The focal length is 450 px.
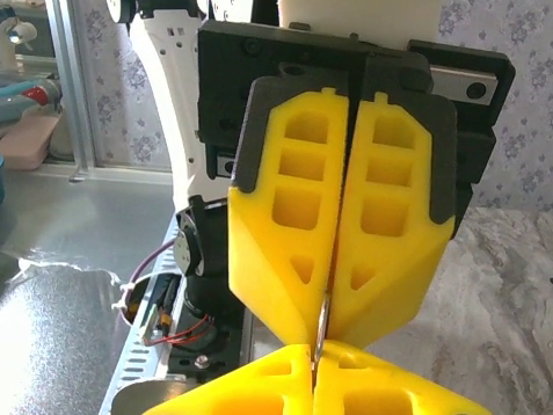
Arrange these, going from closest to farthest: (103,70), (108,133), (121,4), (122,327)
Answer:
(121,4) → (122,327) → (103,70) → (108,133)

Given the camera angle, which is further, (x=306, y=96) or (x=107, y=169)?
(x=107, y=169)

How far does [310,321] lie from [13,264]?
1.895ft

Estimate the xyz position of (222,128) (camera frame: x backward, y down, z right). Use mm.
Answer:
(-155, -27, -18)

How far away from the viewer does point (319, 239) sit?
0.099 m

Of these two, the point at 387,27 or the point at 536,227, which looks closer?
the point at 387,27

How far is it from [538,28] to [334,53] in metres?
0.679

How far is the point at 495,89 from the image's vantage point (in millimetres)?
141

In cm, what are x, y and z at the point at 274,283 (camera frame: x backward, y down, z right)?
(-9.7, 1.6, 0.0)

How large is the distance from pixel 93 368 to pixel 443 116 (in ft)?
1.472

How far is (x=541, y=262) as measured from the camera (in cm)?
64.0

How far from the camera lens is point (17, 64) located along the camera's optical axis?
3.554ft

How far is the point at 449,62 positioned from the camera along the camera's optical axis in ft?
0.464

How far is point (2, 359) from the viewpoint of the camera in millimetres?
461

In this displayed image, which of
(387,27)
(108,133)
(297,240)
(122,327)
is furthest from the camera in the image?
(108,133)

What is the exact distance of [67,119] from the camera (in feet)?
2.395

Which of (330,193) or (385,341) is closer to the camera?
(330,193)

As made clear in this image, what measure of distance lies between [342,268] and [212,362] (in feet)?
1.316

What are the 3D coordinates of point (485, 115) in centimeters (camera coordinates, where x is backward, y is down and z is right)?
(-14.6, -3.1, 7.0)

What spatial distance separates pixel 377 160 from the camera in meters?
0.110

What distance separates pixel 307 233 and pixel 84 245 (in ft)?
1.873

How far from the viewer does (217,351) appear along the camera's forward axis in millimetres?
474

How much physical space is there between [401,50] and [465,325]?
46.6 centimetres
